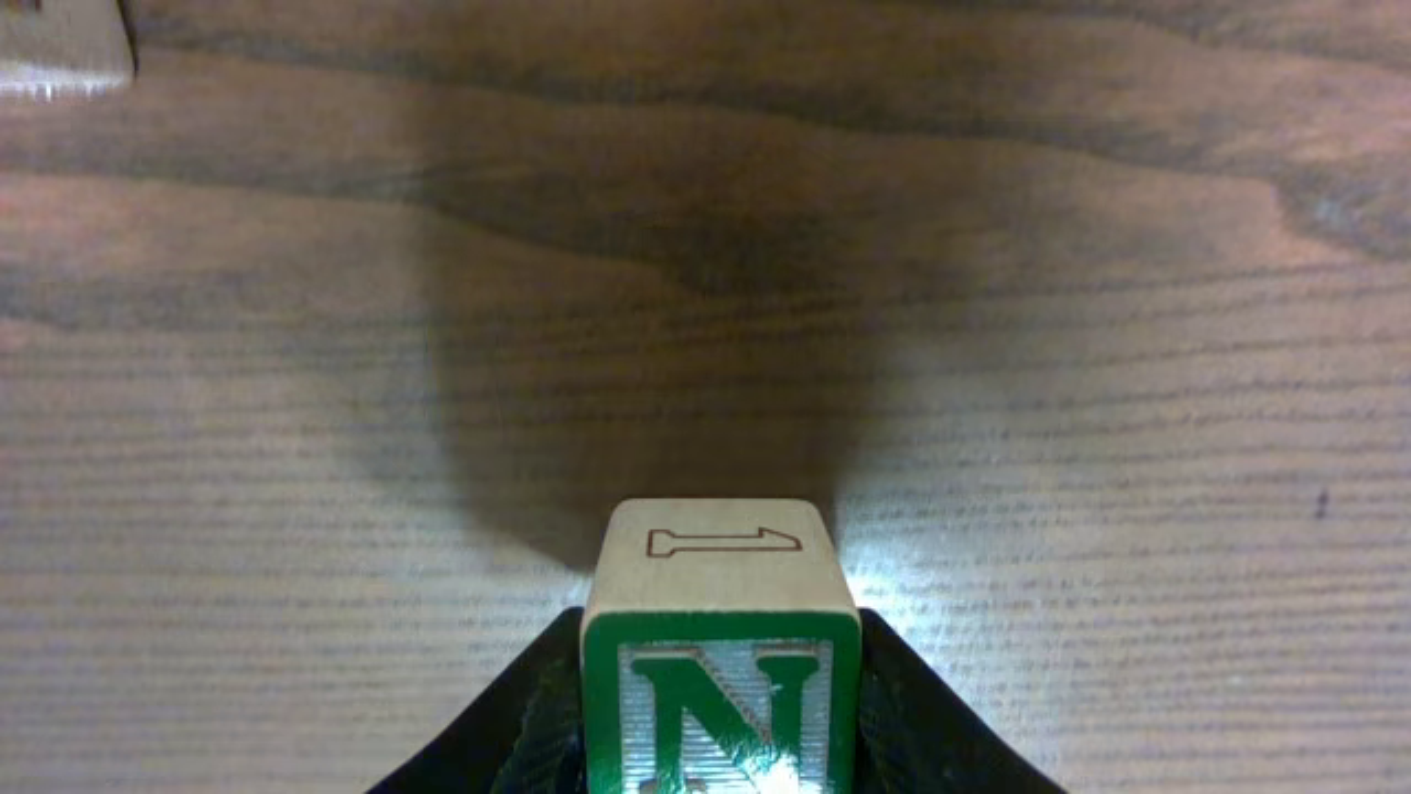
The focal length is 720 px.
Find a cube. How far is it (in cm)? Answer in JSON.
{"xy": [722, 629], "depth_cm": 7.4}
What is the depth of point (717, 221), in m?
0.091
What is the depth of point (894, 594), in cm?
10.8
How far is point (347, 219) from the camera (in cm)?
9.0
